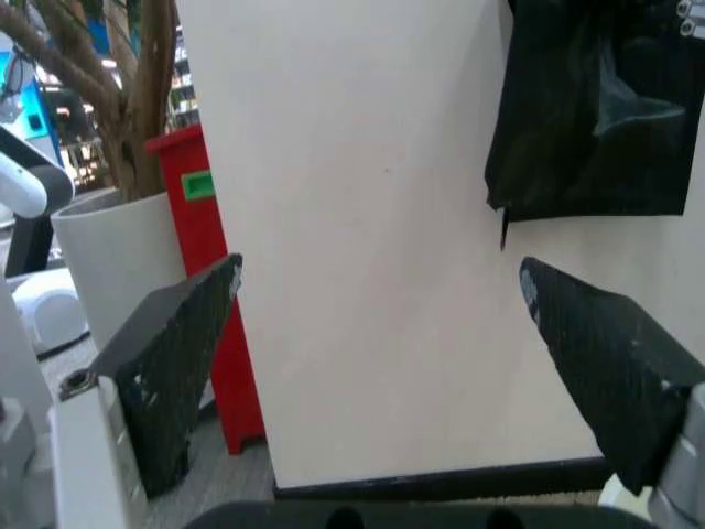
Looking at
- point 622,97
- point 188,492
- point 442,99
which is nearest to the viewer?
point 622,97

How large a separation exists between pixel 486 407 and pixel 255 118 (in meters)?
0.531

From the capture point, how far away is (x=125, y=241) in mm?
782

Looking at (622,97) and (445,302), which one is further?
(445,302)

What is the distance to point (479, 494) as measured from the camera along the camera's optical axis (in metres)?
0.673

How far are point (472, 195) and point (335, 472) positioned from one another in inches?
18.15

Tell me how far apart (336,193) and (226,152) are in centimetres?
18.0

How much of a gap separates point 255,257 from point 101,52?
0.659 m

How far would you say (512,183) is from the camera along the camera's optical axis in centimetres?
40.9

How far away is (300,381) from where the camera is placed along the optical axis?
0.650 m

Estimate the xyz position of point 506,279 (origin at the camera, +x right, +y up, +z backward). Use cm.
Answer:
(24.9, -1.6, -57.0)

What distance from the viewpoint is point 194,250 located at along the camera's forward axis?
2.476ft

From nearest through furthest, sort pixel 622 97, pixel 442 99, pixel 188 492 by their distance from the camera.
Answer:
pixel 622 97, pixel 442 99, pixel 188 492

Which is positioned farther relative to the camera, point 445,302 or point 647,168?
point 445,302

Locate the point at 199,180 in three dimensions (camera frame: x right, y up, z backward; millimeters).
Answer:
(-298, 127, -710)

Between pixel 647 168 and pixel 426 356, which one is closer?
pixel 647 168

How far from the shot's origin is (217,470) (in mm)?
840

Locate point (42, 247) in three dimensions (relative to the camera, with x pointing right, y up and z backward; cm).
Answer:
(-150.5, 6.6, -173.7)

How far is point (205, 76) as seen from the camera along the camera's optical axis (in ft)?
1.758

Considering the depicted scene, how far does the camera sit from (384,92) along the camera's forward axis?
516mm

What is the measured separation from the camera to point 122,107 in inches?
34.50

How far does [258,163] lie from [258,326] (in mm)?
213

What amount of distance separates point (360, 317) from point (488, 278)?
21.3 cm
